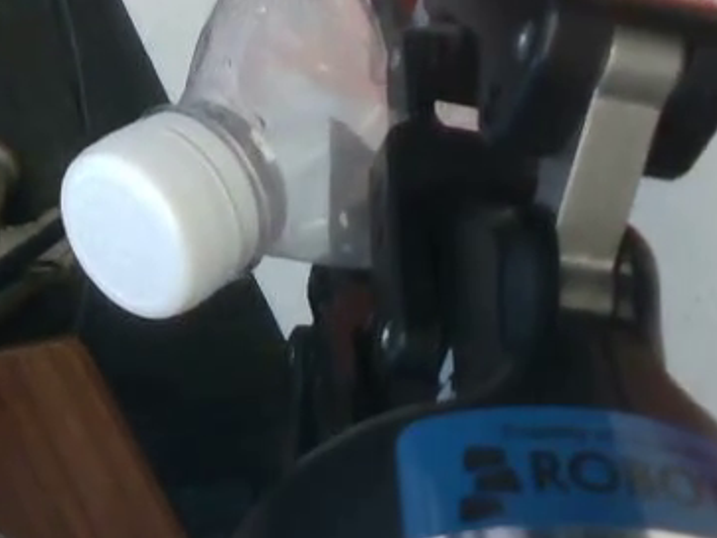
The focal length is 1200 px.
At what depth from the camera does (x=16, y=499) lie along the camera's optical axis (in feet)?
3.045

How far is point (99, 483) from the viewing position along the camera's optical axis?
874mm

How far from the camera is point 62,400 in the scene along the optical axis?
84.5 cm

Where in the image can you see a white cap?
(151, 216)

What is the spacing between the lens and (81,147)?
1.743 metres

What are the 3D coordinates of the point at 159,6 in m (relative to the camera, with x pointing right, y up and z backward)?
(-0.100, 0.132, -0.598)

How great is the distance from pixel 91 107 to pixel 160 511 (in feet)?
2.941

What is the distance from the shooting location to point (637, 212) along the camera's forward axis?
0.543 m

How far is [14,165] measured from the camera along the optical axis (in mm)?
1807

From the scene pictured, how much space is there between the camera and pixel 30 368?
84.3cm

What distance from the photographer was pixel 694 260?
0.542 metres

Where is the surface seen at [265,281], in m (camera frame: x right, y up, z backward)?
(-0.051, -0.007, -0.657)
